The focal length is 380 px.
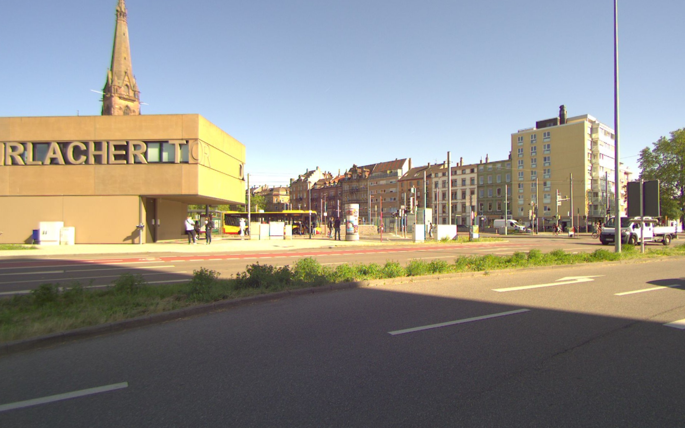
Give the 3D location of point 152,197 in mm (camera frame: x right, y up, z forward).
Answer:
(-12209, 1020, 24221)

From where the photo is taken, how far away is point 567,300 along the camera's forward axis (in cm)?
694

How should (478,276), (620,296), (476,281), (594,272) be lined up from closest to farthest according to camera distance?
(620,296) < (476,281) < (478,276) < (594,272)

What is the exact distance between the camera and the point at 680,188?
72729mm

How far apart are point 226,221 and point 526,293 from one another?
4290 centimetres

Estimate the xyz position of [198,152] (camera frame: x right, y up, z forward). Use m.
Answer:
(-8.69, 3.55, 22.76)

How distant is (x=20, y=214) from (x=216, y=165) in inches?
466

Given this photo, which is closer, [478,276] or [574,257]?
[478,276]

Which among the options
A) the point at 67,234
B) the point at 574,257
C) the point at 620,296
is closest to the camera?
the point at 620,296

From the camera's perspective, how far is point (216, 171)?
25599mm

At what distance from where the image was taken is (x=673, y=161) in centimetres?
7521

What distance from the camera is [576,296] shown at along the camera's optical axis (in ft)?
24.3

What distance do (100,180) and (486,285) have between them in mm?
23029

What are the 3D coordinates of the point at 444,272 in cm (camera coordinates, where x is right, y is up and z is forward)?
(263, -146, 970)

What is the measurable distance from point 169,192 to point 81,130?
21.5 feet

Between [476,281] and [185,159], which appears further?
[185,159]

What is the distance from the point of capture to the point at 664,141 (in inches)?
2998

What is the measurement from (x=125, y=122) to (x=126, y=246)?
812 centimetres

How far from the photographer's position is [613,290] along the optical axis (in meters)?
7.88

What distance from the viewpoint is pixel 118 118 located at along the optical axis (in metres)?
22.7

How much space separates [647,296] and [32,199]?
29.4 meters

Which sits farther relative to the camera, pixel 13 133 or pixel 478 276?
pixel 13 133

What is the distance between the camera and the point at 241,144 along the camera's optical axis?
3087cm
